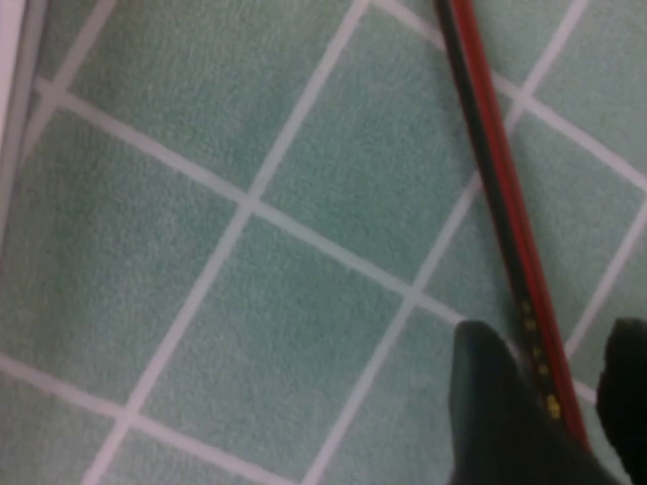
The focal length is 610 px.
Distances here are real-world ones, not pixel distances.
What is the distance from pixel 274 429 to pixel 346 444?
16 mm

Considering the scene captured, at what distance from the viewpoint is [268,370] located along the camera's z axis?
0.409 ft

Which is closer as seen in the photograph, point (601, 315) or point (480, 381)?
point (480, 381)

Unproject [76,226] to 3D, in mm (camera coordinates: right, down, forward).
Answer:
(-44, -4, 113)

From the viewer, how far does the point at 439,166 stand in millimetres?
128

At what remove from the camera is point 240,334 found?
12.2 cm

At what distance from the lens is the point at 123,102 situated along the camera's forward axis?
0.112m

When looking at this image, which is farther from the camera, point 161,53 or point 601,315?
point 601,315

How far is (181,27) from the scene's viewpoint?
113 mm

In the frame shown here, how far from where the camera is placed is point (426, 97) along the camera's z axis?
0.126 meters

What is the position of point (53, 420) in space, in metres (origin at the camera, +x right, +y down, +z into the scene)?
(-0.049, 0.032, 0.116)

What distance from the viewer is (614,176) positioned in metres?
0.138

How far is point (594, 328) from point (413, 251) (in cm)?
4.9

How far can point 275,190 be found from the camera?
12.1 cm

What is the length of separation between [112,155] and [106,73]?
0.048ft

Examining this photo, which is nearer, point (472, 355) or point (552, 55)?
point (472, 355)

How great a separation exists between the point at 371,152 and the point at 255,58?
0.029 meters
